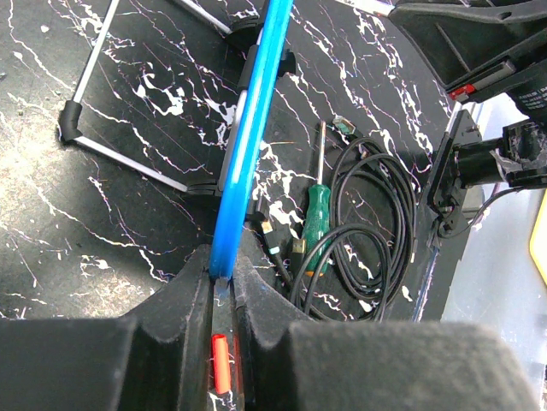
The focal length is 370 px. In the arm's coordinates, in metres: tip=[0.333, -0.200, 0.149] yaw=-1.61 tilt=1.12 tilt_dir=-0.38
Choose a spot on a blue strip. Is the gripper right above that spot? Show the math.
Blue strip: at (251, 128)
Spot straight below the gripper: (114, 255)
Error right in the picture ≈ -0.027 m (as if seen from straight overhead; perspective puts the point's pixel right of the landing spot)
Error up in the picture ≈ 0.030 m
Picture right, in the arm's axes = (cos(yaw), sin(yaw)) = (cos(-1.61), sin(-1.61)) = (-0.039, -0.999)
Picture up, in the arm's axes = (-sin(yaw), cos(yaw)) = (0.999, -0.039)
Move = error right × picture right + error up × picture up = -0.027 × (-0.039, -0.999) + 0.030 × (0.999, -0.039) = (0.031, 0.026) m
Goal = tip + move = (0.333, -0.200) + (0.031, 0.026) = (0.364, -0.174) m
Distance to move = √(0.031² + 0.026²) = 0.040 m
Lined up (within 0.02 m)? 0.040 ≥ 0.02, so no
